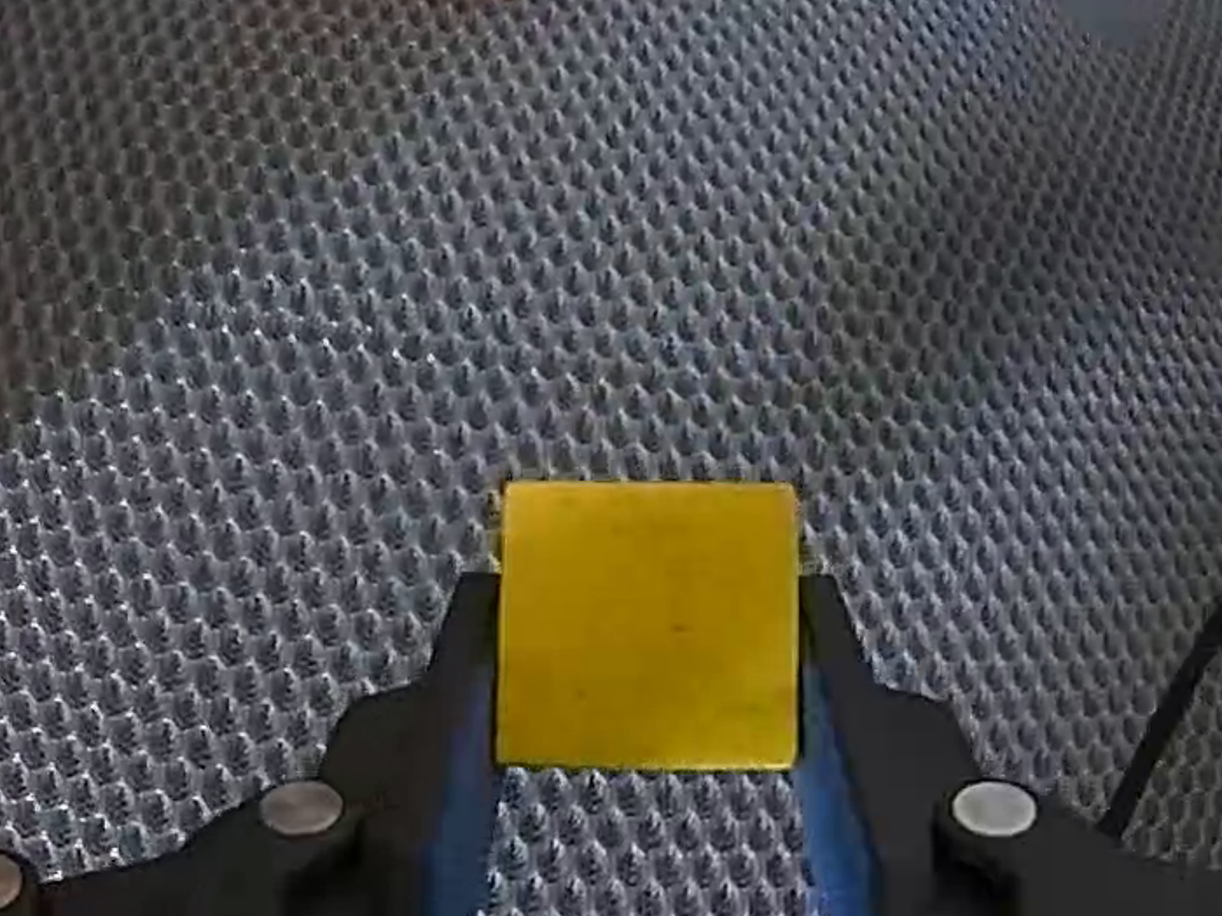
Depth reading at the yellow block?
0.101 meters
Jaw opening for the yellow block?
0.029 meters
